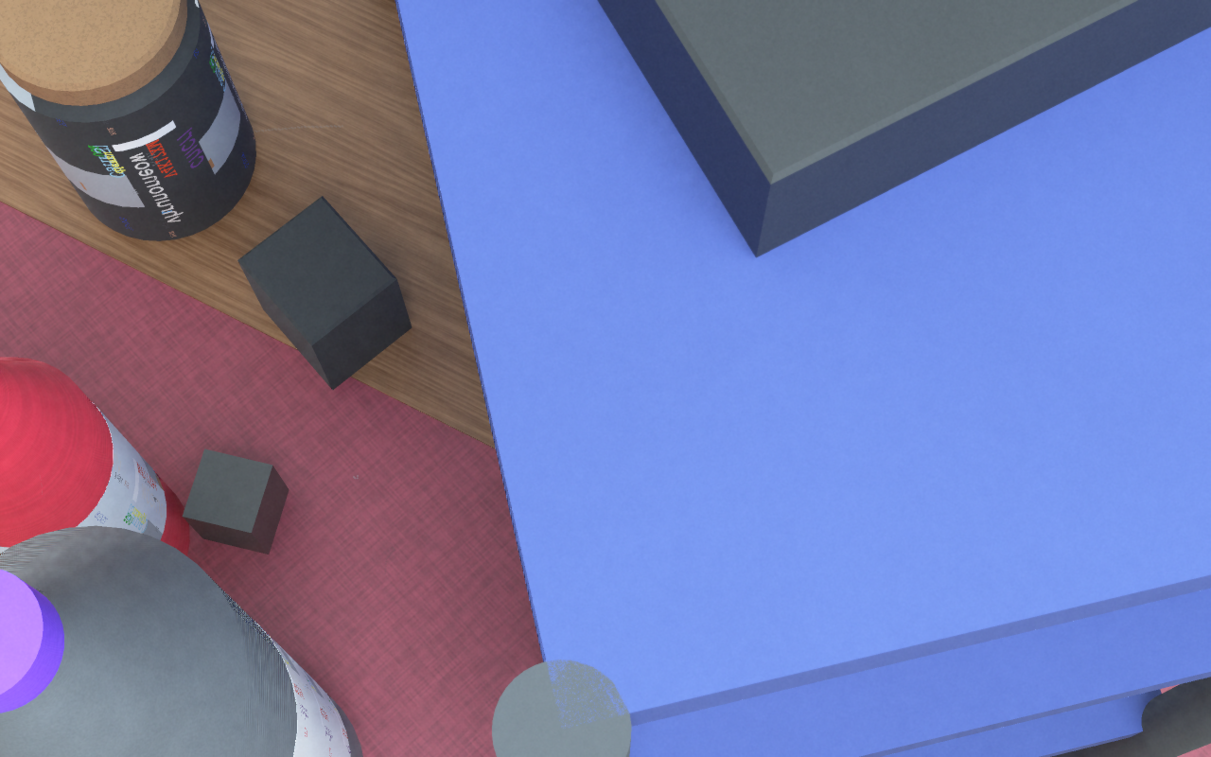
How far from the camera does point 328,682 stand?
0.689 meters

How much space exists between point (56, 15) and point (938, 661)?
41.7 cm

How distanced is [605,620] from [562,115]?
0.075m

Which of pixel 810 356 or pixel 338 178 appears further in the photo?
pixel 338 178

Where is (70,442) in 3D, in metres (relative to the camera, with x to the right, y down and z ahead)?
(-0.173, 0.021, 0.565)

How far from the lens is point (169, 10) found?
0.631 m

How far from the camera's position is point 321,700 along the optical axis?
0.598 metres

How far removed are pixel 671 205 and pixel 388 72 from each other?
545 mm

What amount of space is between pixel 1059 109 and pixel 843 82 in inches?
1.76

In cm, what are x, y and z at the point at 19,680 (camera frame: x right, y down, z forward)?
(-12.7, 6.5, 37.9)

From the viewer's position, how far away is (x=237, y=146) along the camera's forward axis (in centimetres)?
72.4

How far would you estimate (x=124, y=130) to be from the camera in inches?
25.56

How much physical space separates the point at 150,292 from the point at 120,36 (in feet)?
0.474

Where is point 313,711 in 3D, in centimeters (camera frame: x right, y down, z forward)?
(-9.5, 10.8, 56.7)

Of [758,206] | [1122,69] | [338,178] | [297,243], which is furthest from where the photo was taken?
[338,178]

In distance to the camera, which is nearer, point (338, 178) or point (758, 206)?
point (758, 206)

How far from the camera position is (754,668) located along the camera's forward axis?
23.0 centimetres

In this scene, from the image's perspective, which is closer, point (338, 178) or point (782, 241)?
point (782, 241)

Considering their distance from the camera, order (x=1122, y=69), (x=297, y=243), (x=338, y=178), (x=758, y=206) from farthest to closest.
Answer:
1. (x=338, y=178)
2. (x=297, y=243)
3. (x=1122, y=69)
4. (x=758, y=206)

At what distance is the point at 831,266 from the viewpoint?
24.8cm

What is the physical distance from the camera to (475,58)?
0.259 meters

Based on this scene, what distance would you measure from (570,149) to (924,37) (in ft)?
0.177

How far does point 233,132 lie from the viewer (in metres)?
0.714
